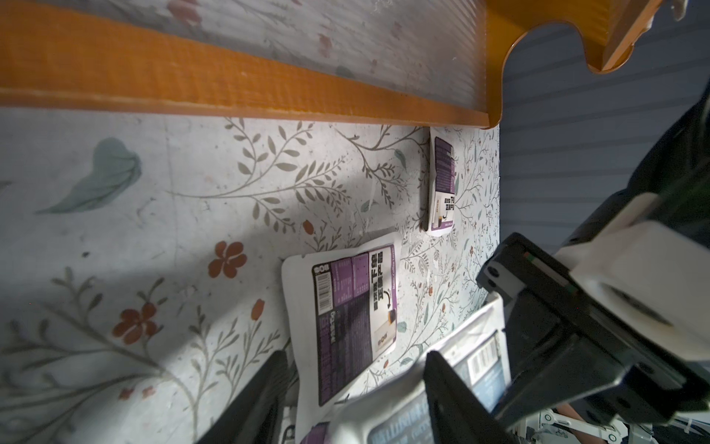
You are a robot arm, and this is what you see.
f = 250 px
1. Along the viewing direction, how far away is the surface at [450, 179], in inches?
11.8
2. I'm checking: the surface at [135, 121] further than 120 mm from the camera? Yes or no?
no
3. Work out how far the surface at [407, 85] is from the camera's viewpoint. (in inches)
9.0
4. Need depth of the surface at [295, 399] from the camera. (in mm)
145
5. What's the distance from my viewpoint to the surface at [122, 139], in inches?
3.3
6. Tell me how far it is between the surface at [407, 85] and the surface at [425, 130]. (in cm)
5.4
